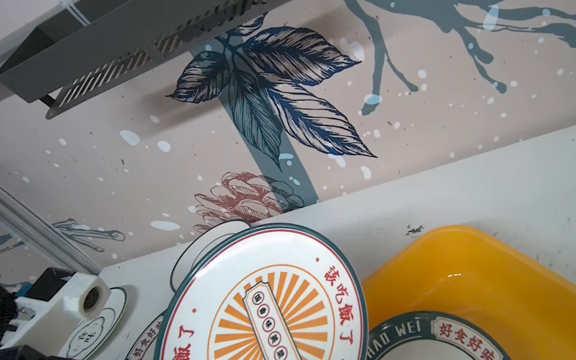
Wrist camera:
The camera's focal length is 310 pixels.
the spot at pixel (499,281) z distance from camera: 12 in
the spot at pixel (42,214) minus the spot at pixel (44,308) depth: 21 in
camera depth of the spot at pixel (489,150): 21 in
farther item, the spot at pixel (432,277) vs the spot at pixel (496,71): The spot at pixel (496,71)
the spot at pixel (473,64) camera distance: 18 in
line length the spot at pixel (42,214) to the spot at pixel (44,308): 25 in
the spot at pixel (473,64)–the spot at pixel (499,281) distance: 13 in
